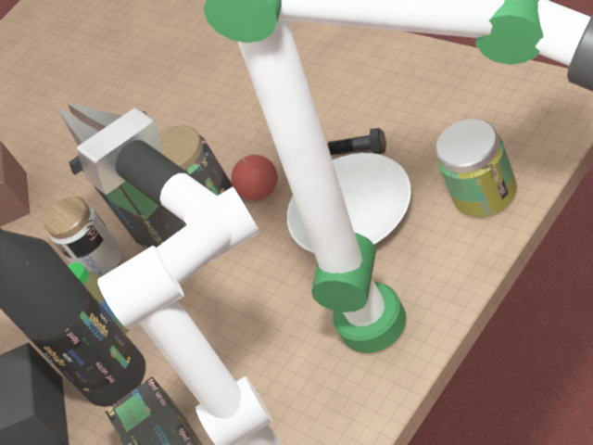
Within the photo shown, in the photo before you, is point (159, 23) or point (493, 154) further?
point (159, 23)

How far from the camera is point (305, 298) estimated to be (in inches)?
56.18

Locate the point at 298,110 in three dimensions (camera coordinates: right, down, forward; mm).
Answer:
(2, -102, 1059)

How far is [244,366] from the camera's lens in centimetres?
139.5

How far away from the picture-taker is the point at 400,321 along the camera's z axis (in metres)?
1.33

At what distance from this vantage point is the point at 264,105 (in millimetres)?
1058

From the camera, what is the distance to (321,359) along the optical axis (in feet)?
4.46

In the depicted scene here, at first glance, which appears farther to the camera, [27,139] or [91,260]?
[27,139]

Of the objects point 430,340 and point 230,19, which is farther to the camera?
point 430,340

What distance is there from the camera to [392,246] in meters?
1.43

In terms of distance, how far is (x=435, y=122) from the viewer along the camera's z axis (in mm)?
1533

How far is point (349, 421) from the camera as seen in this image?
1.29 m

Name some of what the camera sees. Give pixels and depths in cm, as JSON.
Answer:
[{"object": "jar", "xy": [82, 235], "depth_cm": 151.2}]

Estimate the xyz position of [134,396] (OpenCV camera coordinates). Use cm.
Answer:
(-18.5, 19.9, 132.9)

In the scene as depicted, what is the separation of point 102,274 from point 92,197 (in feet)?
0.55

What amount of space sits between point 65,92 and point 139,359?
0.61m

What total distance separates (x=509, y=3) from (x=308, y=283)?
0.51 m

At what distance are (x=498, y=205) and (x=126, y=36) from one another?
79.3cm
